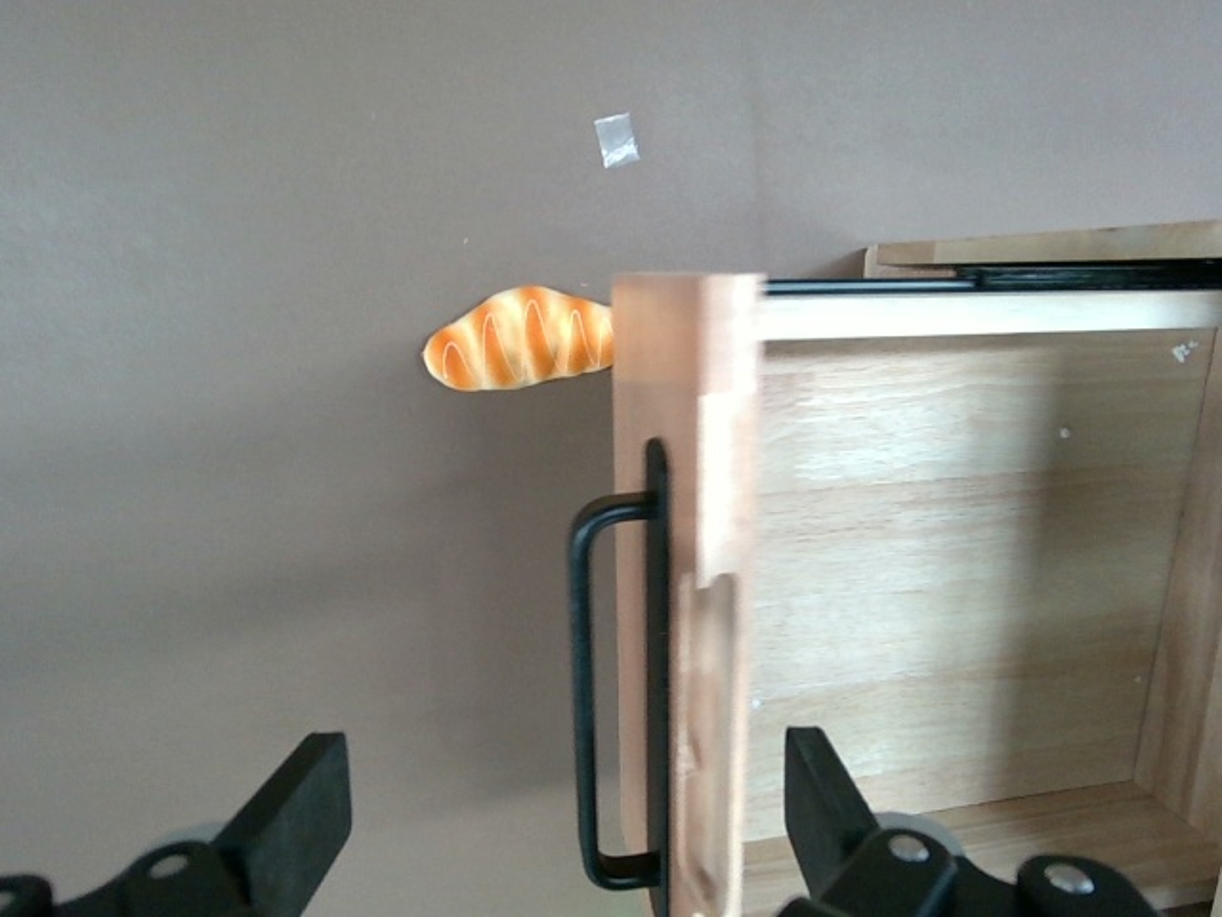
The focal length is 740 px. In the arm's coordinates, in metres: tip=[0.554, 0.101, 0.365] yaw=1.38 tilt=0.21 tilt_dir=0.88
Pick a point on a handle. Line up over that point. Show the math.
Handle: pixel (585, 688)
Where the gripper would land: (498, 408)
Offset right in the image ≈ 0.020 m
Offset up in the image ≈ -0.061 m
Image right, in the arm's axes = (cos(yaw), sin(yaw)) = (cos(1.38), sin(1.38)) = (0.190, 0.982)
Image up, in the arm's axes = (-sin(yaw), cos(yaw)) = (-0.982, 0.190)
Move = offset right × image right + offset up × image up = 0.020 × (0.190, 0.982) + (-0.061) × (-0.982, 0.190) = (0.064, 0.008) m
Target = tip + move = (0.554, 0.101) + (0.064, 0.008) = (0.618, 0.109) m
Distance to move = √(0.064² + 0.008²) = 0.064 m
Lined up before moving (within 0.02 m)? 0.064 ≥ 0.02, so no
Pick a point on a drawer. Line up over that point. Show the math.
Drawer: pixel (682, 421)
Where the gripper would land: (498, 408)
Offset right in the image ≈ 0.049 m
Offset up in the image ≈ 0.047 m
Image right, in the arm's axes = (cos(yaw), sin(yaw)) = (cos(1.38), sin(1.38)) = (0.190, 0.982)
Image up, in the arm's axes = (-sin(yaw), cos(yaw)) = (-0.982, 0.190)
Move = offset right × image right + offset up × image up = 0.049 × (0.190, 0.982) + 0.047 × (-0.982, 0.190) = (-0.037, 0.057) m
Target = tip + move = (0.554, 0.101) + (-0.037, 0.057) = (0.517, 0.158) m
Distance to move = √((-0.037)² + 0.057²) = 0.068 m
Lined up before moving (within 0.02 m)? 0.068 ≥ 0.02, so no
